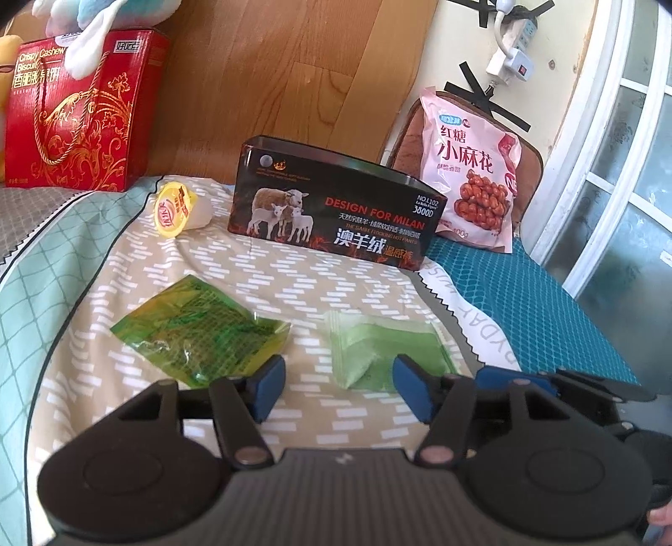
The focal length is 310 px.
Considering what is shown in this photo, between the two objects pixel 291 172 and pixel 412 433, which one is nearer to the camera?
pixel 412 433

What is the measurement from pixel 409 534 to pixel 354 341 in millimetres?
143

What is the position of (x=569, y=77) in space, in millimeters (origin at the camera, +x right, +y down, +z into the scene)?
(509, -476, 441)

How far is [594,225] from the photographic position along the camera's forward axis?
20.00 inches

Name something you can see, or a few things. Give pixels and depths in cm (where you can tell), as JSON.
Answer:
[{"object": "red biscuit gift box", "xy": [80, 109]}, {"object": "jelly cup", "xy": [179, 208], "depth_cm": 22.4}, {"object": "pale green wrapped cake", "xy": [387, 349], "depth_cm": 17.3}, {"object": "pink snack bag", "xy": [479, 172], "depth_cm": 41.3}, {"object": "black open-topped box", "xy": [336, 202], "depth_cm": 27.4}, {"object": "wooden board", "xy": [286, 76], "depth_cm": 35.2}]

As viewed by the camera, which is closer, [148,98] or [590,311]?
[148,98]

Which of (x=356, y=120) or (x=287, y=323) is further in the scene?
(x=356, y=120)

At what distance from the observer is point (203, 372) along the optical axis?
13.8 cm

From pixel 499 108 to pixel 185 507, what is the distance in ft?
2.133

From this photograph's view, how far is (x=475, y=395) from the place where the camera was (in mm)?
86

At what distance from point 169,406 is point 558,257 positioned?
0.772 meters

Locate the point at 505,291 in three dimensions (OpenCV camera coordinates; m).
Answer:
(0.201, 0.004, 0.354)

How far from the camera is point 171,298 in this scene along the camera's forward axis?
0.169 m

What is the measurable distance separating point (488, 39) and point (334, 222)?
0.470m

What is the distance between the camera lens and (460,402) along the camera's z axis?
0.268 ft

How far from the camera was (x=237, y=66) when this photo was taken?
0.325 metres

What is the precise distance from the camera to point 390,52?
352 millimetres

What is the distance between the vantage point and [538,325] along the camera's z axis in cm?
30.6
